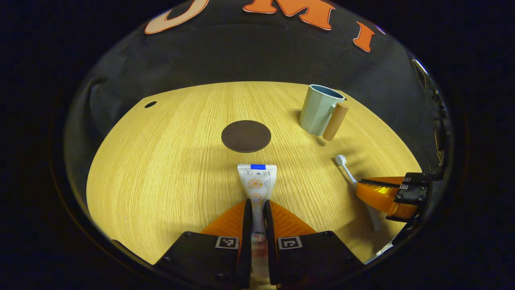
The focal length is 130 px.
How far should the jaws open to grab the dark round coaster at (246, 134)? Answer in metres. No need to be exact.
0.09 metres
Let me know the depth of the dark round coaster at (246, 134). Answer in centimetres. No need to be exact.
24 centimetres
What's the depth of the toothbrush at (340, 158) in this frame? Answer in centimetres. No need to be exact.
19 centimetres
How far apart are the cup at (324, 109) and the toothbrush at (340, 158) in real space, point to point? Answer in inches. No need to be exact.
4 inches
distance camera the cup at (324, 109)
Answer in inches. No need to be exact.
8 inches
